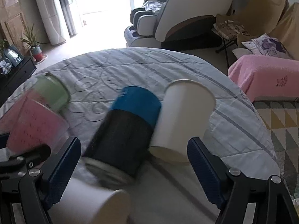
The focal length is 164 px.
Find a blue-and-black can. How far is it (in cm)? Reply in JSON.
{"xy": [126, 135], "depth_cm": 16.4}
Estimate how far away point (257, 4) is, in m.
1.140
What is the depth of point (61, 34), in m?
2.311
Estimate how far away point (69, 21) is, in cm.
240.1
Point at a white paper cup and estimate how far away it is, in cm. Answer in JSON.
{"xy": [181, 121], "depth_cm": 16.8}
